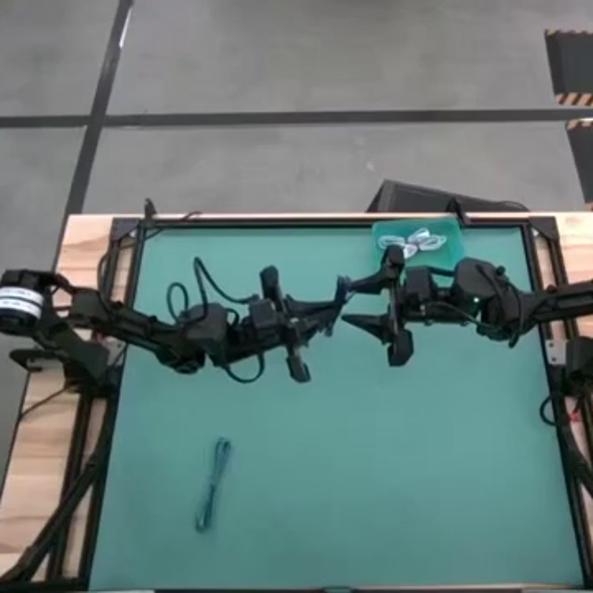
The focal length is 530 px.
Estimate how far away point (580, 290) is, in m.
0.740
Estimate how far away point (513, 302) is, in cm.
79.6
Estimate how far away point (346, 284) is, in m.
0.787
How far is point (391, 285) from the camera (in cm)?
80.5
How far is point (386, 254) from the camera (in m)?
0.832
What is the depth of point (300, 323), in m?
0.800
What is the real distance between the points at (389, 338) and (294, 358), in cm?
14.3
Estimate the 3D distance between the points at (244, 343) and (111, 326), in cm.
19.3
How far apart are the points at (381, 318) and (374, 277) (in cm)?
6.8
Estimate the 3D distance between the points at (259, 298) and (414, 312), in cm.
22.6
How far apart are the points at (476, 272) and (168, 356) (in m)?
0.474
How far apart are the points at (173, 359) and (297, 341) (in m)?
0.193
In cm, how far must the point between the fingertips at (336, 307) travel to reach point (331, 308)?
1.0
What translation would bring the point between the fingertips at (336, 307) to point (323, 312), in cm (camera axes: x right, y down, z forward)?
-2.1, 0.7, -0.8
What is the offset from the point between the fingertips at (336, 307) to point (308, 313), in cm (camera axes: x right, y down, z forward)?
-4.4, 1.1, 1.1
